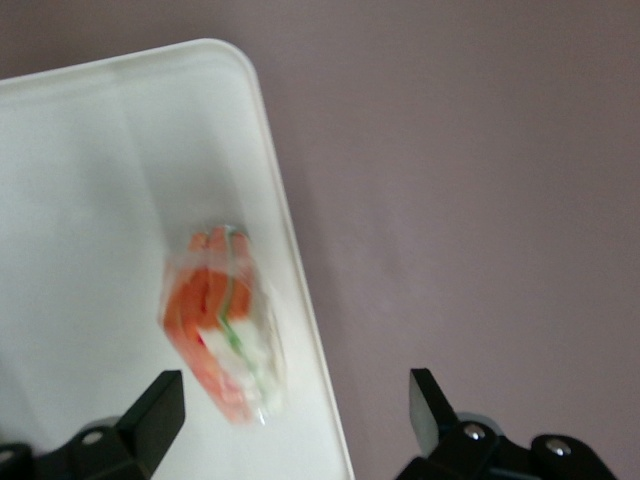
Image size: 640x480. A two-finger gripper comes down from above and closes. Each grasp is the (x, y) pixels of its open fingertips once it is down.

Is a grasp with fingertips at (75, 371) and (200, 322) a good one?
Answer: No

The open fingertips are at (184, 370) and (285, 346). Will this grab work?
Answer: Yes

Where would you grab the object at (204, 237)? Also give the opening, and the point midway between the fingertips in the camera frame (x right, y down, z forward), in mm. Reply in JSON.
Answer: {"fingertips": [[169, 353], [282, 305]], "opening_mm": 71, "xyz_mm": [-58, 52, 227]}

